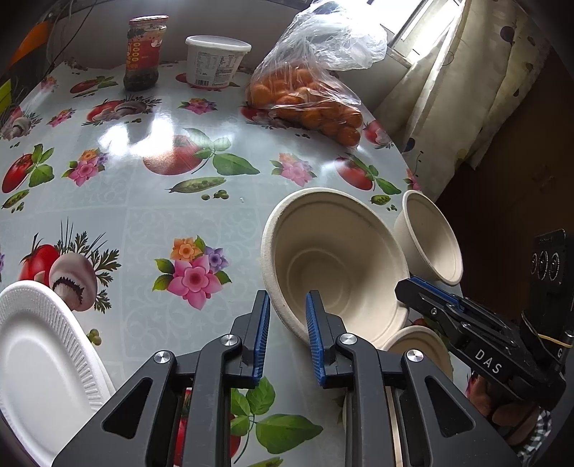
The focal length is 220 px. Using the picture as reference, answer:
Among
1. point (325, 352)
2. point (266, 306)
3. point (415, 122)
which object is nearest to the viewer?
point (325, 352)

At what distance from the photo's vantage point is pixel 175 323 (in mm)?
132

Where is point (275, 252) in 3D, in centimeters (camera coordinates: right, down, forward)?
(-0.7, 0.8, 15.2)

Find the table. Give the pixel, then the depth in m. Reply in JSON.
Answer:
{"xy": [151, 216], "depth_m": 0.161}

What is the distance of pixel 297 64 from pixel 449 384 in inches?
15.38

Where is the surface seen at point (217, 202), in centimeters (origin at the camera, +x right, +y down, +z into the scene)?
(-6.2, -3.6, 19.4)

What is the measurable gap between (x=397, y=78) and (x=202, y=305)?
781 mm

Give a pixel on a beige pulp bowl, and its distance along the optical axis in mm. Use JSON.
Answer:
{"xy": [334, 266], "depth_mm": 195}

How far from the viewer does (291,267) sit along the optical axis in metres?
0.18

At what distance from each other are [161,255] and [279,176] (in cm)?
15.2

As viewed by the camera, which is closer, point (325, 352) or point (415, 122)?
point (325, 352)

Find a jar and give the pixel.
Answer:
(145, 54)

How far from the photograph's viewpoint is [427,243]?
0.27 m

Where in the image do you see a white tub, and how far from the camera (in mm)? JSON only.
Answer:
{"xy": [215, 61], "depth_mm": 253}

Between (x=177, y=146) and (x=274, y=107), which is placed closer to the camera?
(x=177, y=146)

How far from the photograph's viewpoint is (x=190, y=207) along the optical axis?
180 millimetres

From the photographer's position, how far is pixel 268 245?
0.13m

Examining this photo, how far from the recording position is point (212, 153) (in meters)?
0.22

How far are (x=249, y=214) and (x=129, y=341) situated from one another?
0.15 meters

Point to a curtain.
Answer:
(466,90)

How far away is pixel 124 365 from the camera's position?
10.2 centimetres

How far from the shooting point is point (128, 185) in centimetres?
16.5
